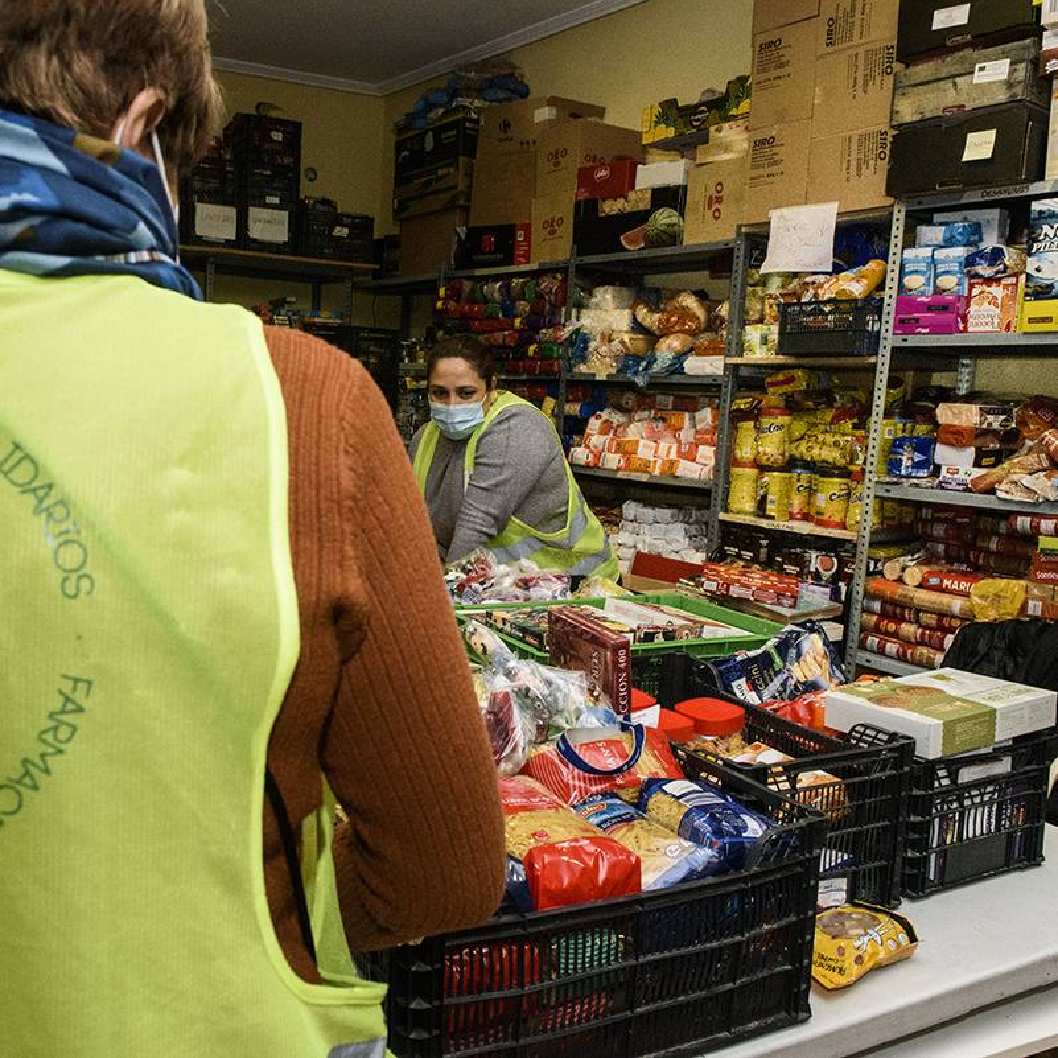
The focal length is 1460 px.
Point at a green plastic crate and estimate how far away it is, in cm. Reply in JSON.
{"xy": [654, 651], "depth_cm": 219.5}
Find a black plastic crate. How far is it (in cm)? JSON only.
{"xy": [842, 803], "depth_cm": 171.4}
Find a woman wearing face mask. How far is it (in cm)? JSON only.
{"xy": [499, 472], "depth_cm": 365.1}
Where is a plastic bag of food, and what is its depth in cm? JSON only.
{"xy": [601, 762], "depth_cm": 170.0}
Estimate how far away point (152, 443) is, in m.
1.010
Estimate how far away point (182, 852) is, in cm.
102.3
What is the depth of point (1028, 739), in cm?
190.5
